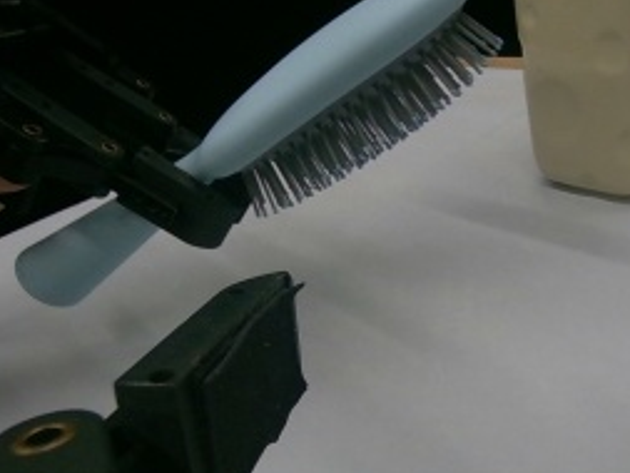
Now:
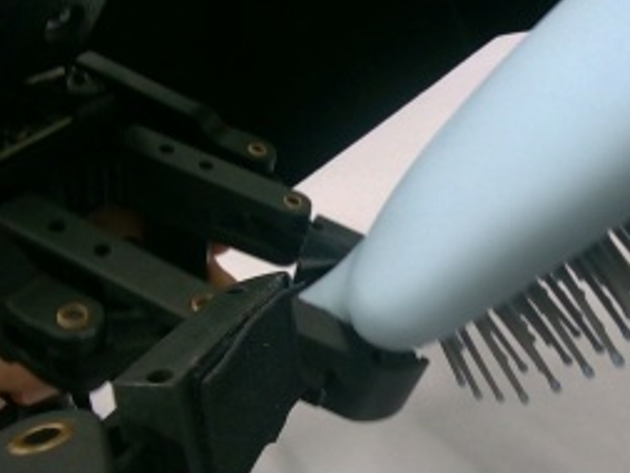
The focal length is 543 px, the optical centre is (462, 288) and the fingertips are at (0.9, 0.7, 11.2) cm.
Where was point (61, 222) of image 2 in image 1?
[21, 85]
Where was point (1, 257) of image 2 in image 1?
out of view
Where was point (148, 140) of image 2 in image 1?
[71, 58]
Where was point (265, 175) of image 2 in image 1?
[148, 99]
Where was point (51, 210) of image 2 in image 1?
[14, 77]
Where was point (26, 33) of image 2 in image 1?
out of view
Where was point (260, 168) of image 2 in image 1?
[144, 94]
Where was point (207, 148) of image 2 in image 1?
[111, 74]
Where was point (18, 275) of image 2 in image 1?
[1, 100]
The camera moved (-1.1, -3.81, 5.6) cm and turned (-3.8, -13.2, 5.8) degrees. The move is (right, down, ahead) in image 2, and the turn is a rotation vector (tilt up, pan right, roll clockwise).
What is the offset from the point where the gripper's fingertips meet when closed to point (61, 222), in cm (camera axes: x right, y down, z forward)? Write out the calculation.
Same point in image 1: (21, 85)
Lens distortion: small
With the camera's turn undone = (21, 85) rotated by (3.8, 13.2, -5.8) degrees = (175, 110)
Shift in x = 175 - 61 = 114 px
Pixels from centre = 175 - 462 = -287 px
Depth = (focal length * move right - pixels from centre * move ahead) / shift = (543 * (-1.1) - (-287) * 5.6) / 114 = (-597.3 - (-1607.2)) / 114 = 1009.9 / 114 = 8.9 cm
Right of the camera = (x - centre x) * depth / focal length = (61 - 462) * 8.9 / 543 = -6.6 cm
Down from the camera = (y - centre y) * depth / focal length = (222 - 288) * 8.9 / 543 = -1.1 cm
From the fingertips = (right, down, depth) - fingertips = (-6.6, -1.1, 8.9) - (0.9, 0.7, 11.2) = (-7.5, -1.8, -2.3) cm
Would the fingertips close on that exact spot? no
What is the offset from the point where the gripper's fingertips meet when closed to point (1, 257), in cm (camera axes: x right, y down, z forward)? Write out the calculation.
Same point in image 1: out of view, so can't triangulate
Estimated depth: about 8.2 cm
Right of the camera = (x - centre x) * depth / focal length = (1 - 462) * 8.2 / 543 = -7.0 cm
Down from the camera = (y - centre y) * depth / focal length = (257 - 288) * 8.2 / 543 = -0.5 cm
From the fingertips = (right, down, depth) - fingertips = (-7.0, -0.5, 8.2) - (0.9, 0.7, 11.2) = (-7.9, -1.2, -3.0) cm
Would the fingertips close on that exact spot? no
